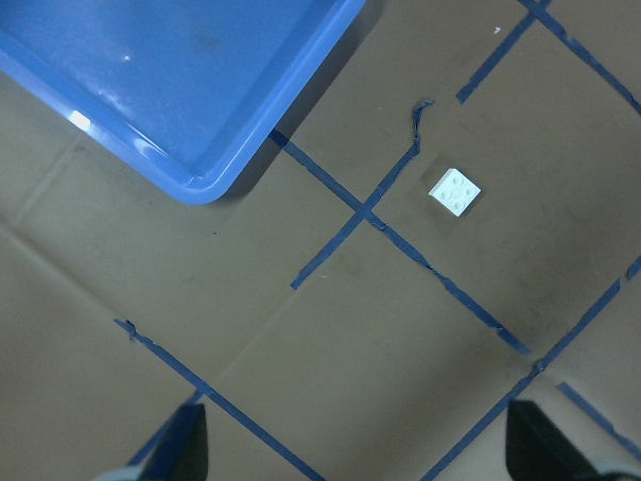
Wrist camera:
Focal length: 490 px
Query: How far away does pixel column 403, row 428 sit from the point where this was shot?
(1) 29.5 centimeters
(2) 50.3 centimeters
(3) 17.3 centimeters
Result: 2
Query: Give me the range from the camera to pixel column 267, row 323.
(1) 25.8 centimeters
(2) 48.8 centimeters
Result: 2
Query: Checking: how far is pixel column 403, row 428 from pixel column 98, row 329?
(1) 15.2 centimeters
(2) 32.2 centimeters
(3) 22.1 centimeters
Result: 2
